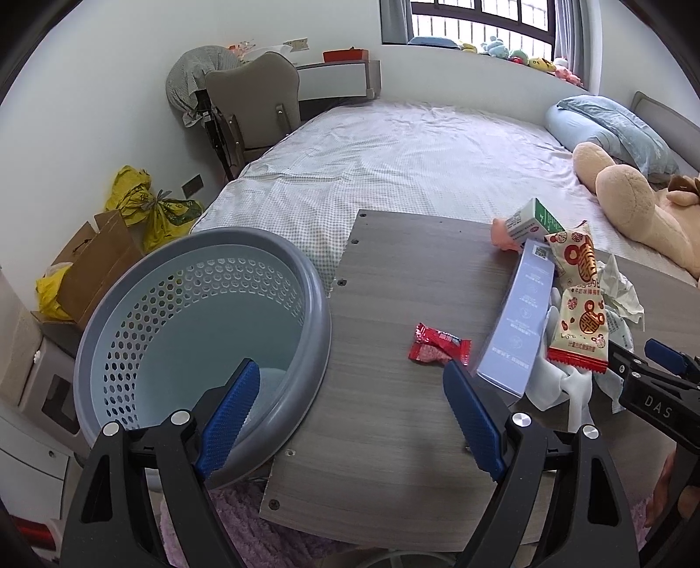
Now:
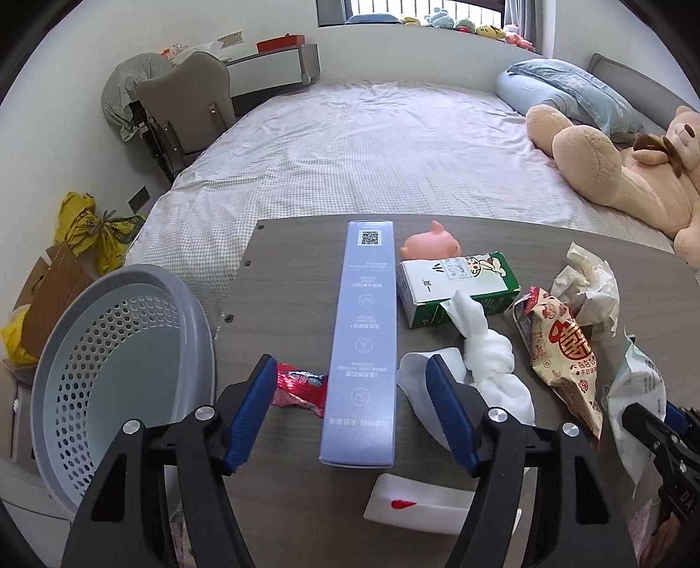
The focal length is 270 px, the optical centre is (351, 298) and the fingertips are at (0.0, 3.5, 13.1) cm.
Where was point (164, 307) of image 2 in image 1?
[256, 271]
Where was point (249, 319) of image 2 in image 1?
[363, 285]
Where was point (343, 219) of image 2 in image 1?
[431, 218]
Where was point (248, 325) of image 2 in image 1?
[363, 290]
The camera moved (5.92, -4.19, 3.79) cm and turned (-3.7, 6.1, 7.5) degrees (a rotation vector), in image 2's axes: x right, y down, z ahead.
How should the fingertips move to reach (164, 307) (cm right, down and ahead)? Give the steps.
Same point in image 1: (256, 271)
Lens distortion: too large to triangulate
Depth by eye ≈ 23.8 cm
Right of the camera ≈ -20.0 cm
Down from the camera ≈ 0.9 cm
From the fingertips = (right, down, depth) − fingertips = (-20.0, 0.9, 23.8) − (0.0, 3.5, 13.1) = (-20.0, -2.6, 10.7) cm
Between the fingers? no
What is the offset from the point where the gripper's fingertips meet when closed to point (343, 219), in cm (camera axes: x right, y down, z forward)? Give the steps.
Same point in image 1: (431, 218)
Lens distortion: too large to triangulate
Depth by eye ≈ 25.0 cm
Right of the camera ≈ -0.8 cm
Down from the camera ≈ -7.6 cm
From the fingertips = (right, down, depth) − fingertips = (-0.8, -7.6, 25.0) − (0.0, 3.5, 13.1) = (-0.8, -11.1, 11.9) cm
Between the fingers? no
